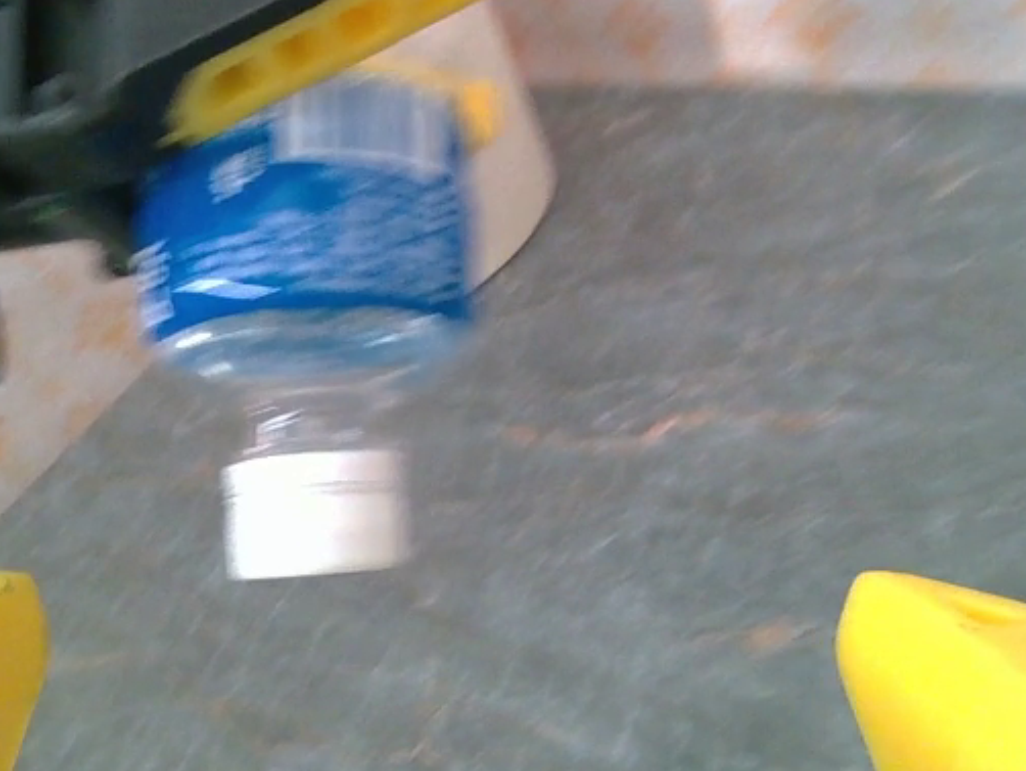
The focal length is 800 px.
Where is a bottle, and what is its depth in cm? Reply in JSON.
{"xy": [301, 264], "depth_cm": 13.3}
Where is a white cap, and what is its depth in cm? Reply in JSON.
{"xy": [305, 512], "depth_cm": 14.0}
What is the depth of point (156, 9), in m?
0.12
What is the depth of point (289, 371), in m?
0.14
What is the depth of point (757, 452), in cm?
36.0
